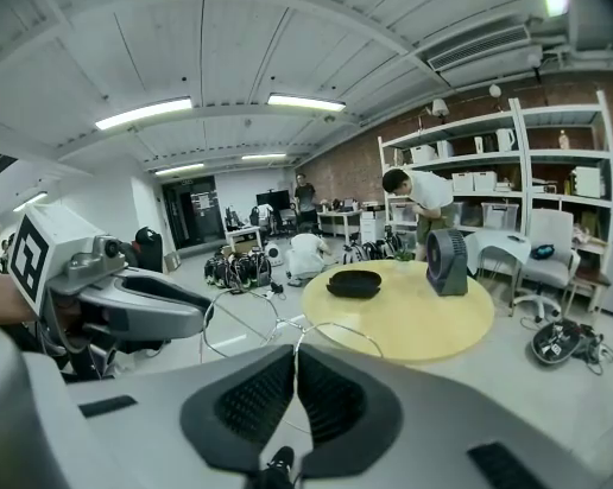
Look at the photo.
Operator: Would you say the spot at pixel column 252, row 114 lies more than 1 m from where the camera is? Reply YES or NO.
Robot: YES
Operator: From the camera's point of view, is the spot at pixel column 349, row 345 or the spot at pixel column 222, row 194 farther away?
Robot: the spot at pixel column 222, row 194
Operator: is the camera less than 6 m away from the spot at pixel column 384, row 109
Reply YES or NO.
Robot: YES
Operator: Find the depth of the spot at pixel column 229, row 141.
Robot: 3.77 m
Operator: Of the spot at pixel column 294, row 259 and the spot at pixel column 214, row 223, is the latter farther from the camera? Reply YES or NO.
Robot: YES
